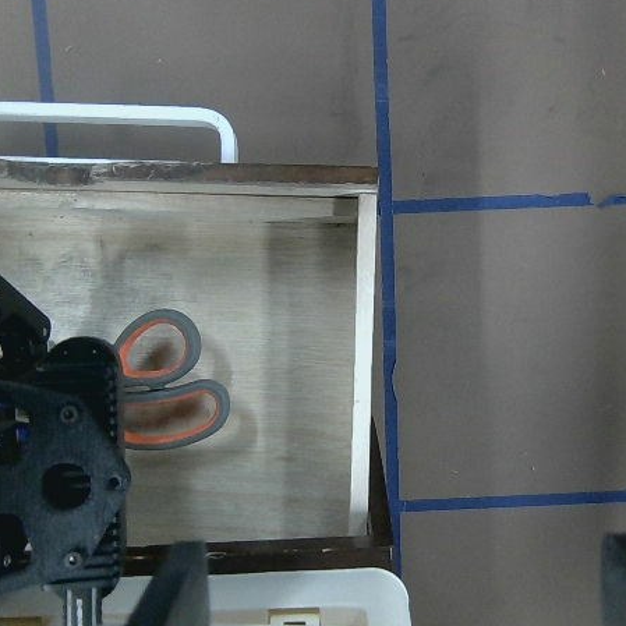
What lateral offset separates the scissors at (148, 386) from the gripper's fingertips (centimeters)? Answer in a sentence. -> Centering the tool tip on the scissors at (148, 386) calls for a sideways translation of 13.2 cm to the left.
How far must the end effector move forward until its tips are level with the scissors at (148, 386) (centimeters)? Answer in a sentence. -> Moving straight along its axis, the tool tip reaches the level of the scissors at (148, 386) after 21.5 cm.
